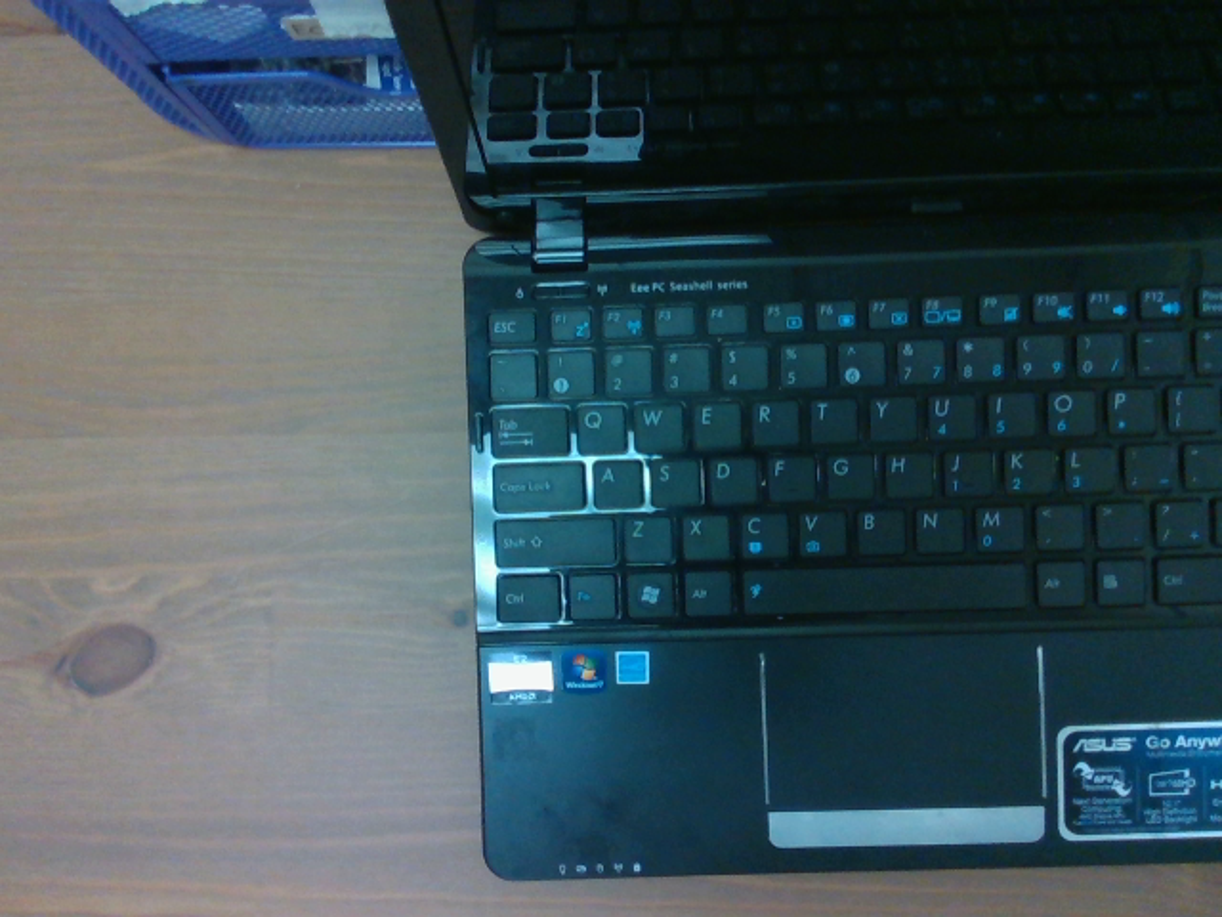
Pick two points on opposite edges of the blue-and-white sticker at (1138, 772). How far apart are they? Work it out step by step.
Actual span: about 3.0 cm
Edges: (1138, 725), (1138, 841)
Span in pixels = 841 - 725 = 116 px
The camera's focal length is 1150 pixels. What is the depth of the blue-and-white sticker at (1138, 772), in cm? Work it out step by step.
Depth = focal length * actual span / span in pixels = 1150 * 3.0 / 116 = 29.7 cm
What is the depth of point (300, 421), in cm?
34.4
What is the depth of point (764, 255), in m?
0.31
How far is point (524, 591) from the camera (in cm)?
30.5
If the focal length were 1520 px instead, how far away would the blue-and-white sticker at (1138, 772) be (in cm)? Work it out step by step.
Depth = focal length * actual span / span in pixels = 1520 * 3.0 / 116 = 39.3 cm
